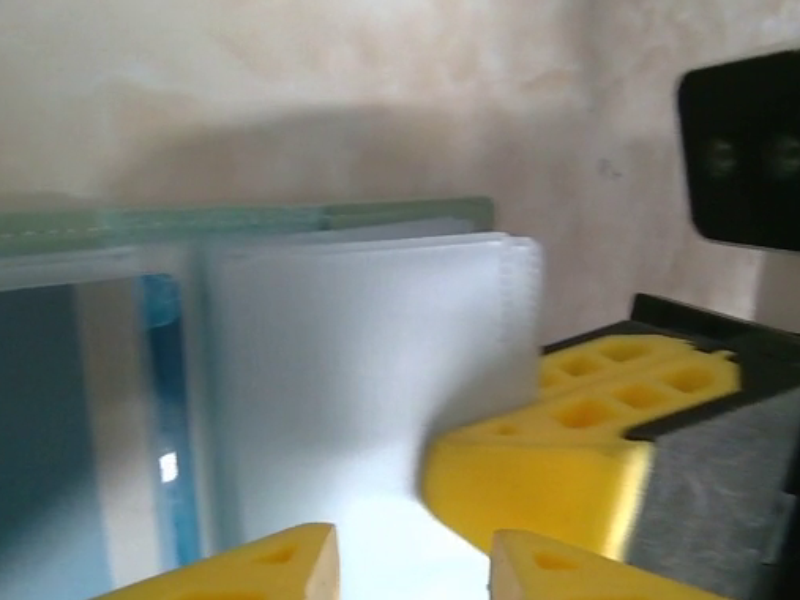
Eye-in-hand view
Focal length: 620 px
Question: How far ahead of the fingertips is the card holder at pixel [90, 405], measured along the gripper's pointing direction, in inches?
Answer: 0.6

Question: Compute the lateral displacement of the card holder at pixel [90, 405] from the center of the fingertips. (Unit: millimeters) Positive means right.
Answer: -53

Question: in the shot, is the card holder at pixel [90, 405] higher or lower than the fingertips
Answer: higher

